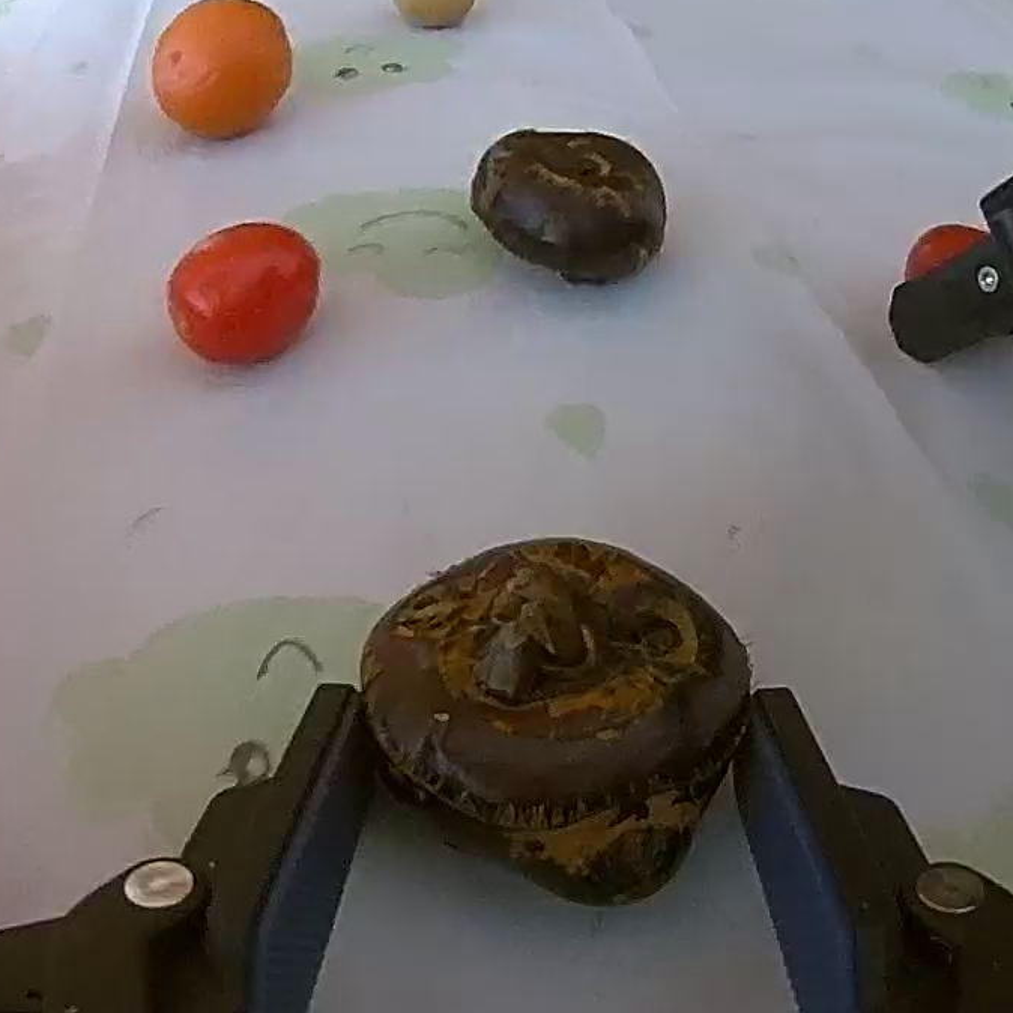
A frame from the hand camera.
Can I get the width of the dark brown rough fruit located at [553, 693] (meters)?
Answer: 0.045 m
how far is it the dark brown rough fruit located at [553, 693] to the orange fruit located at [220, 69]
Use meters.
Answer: 0.187 m
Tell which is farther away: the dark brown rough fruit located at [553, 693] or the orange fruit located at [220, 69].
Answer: the orange fruit
